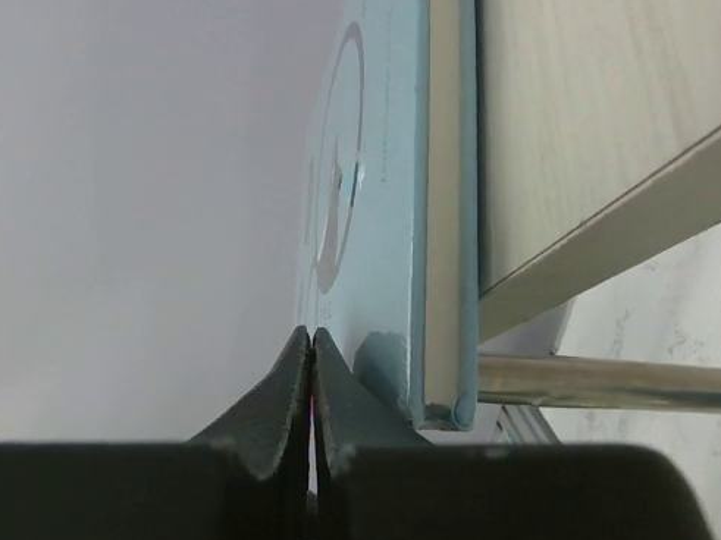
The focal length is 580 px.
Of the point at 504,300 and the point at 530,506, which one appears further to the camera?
the point at 504,300

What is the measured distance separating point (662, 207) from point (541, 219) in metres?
0.02

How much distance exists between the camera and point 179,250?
677 mm

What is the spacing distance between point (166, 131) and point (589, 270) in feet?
1.97

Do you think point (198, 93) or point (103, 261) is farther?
point (103, 261)

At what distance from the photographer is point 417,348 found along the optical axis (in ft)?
0.32

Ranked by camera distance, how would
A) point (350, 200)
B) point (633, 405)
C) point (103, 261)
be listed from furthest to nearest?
point (103, 261) > point (633, 405) > point (350, 200)

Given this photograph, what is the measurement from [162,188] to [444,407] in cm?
60.6

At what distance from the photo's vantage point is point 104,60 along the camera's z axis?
574mm

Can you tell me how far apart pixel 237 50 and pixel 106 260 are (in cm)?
29.1

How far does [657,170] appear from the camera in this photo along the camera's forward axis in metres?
0.06

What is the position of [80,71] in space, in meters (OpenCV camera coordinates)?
(-0.294, -0.209, 0.573)

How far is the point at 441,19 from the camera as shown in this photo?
112mm

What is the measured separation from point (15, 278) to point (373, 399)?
69.9 centimetres

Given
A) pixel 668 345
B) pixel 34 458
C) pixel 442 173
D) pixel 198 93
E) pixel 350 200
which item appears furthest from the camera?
pixel 198 93

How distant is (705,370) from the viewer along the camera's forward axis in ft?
1.07

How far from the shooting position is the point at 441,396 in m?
0.10

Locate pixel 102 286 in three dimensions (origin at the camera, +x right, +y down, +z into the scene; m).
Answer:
(-0.316, 0.021, 0.680)

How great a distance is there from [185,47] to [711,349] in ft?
1.86

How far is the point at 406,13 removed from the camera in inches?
4.74

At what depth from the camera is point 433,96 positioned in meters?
0.11

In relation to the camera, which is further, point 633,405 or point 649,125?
point 633,405

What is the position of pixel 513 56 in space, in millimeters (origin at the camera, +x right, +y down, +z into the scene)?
(27, -37, 101)
